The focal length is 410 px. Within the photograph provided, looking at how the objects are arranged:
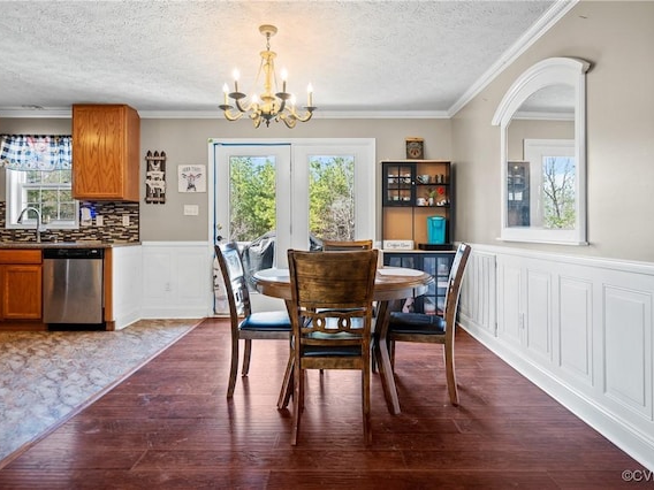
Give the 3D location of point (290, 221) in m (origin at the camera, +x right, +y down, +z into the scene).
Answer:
(-0.42, -0.27, 4.69)

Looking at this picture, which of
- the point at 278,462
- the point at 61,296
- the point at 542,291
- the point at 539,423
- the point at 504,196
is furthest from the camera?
the point at 61,296

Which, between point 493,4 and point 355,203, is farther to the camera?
point 355,203

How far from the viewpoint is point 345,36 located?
2.84 metres

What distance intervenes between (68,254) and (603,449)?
14.8 feet

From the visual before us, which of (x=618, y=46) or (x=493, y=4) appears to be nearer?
(x=618, y=46)

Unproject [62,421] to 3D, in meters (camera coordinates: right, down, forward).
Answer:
(-1.40, 0.94, 2.16)

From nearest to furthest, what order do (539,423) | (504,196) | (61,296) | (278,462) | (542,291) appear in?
1. (278,462)
2. (539,423)
3. (542,291)
4. (504,196)
5. (61,296)

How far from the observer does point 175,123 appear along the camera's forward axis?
4.73 meters

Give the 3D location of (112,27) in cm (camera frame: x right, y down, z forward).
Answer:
(-146, -148, 276)

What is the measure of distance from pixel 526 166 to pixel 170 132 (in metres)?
3.79

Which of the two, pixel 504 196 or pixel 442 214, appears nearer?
pixel 504 196

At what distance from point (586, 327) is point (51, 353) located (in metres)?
3.90

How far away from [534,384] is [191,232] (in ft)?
12.2

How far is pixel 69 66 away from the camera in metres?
3.41

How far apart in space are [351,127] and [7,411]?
3930 mm

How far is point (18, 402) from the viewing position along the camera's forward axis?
2.41 m

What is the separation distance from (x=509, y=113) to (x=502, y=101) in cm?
15

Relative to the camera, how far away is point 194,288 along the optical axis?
15.5 ft

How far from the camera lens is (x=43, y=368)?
300cm

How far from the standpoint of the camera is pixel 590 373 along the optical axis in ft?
7.18

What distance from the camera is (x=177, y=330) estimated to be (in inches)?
163

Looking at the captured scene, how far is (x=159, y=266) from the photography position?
4.73 m
